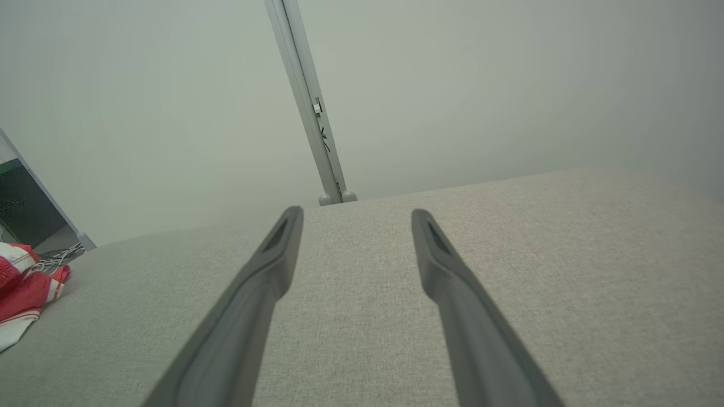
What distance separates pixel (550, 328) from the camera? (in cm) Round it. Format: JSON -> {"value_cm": 20}
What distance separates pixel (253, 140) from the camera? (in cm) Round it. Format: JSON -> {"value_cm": 72}
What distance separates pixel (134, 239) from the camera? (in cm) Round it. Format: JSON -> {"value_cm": 55}
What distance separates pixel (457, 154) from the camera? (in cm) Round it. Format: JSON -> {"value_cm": 67}
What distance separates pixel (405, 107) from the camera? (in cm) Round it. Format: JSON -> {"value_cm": 63}
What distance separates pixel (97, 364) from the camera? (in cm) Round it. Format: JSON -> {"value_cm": 26}
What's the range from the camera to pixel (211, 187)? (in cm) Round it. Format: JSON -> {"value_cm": 81}
